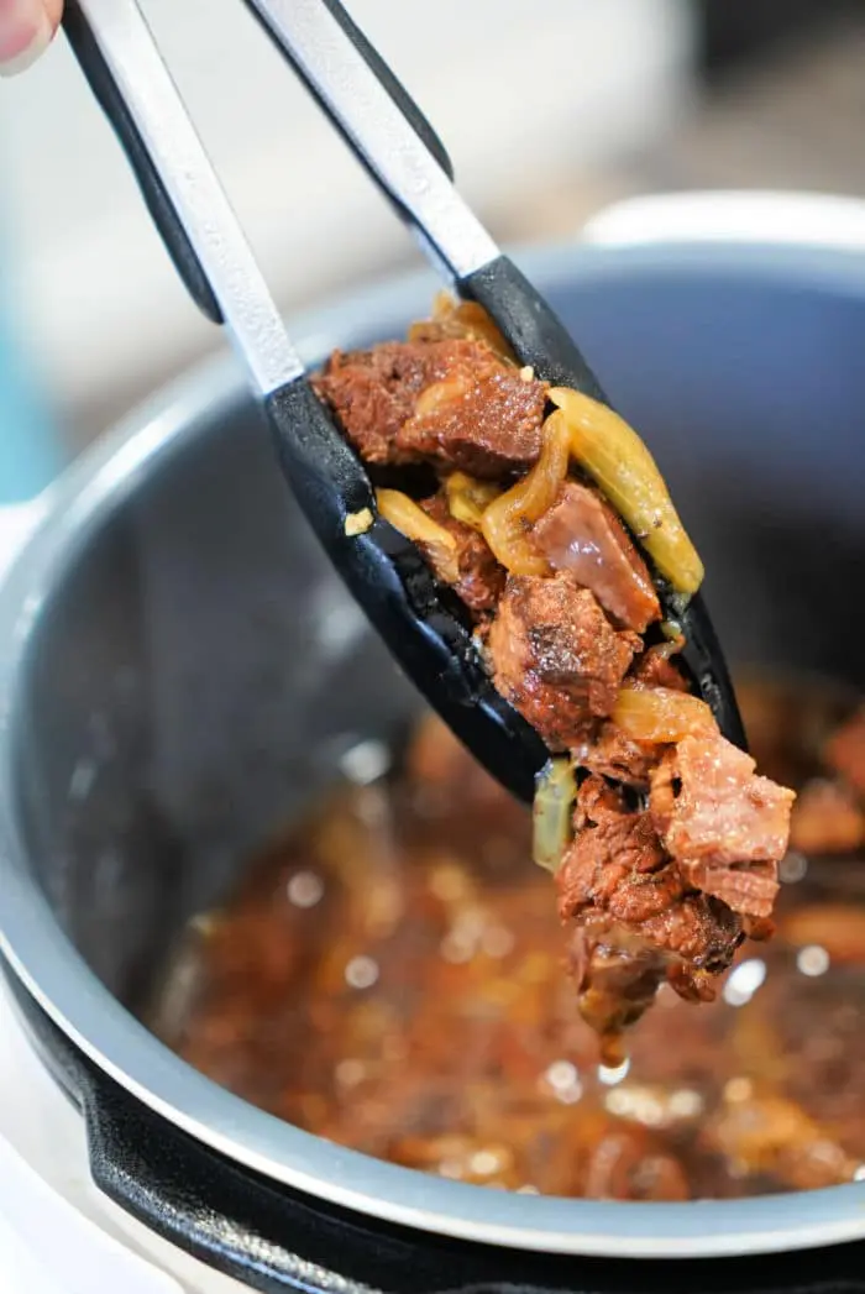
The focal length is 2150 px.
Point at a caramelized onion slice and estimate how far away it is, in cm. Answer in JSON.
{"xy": [630, 486], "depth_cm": 39.3}
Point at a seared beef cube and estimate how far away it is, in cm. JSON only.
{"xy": [634, 916], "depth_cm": 38.8}
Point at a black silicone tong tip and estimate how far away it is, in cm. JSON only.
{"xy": [400, 592], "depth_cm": 39.9}
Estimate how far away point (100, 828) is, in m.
0.506
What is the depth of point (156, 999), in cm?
53.1
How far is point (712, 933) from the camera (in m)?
0.390
